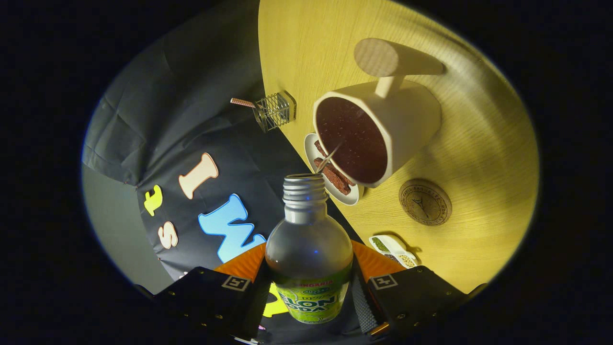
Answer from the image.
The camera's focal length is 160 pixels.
From the look of it, the round brown coaster seen at (425, 201) is nineteen centimetres from the camera.
The distance separating the point at (206, 208) and the point at (210, 147) is roughly thirty-seven centimetres.
Subtracting the depth of the white cup seen at (383, 129) from that of the small white dish seen at (395, 250) gives twenty-two centimetres.
The image puts the point at (234, 151) at a depth of seventy-one centimetres.
From where the picture was taken, the point at (206, 208) is about sixty-three centimetres away.
The point at (210, 147) lies at roughly seventy-one centimetres from the camera.
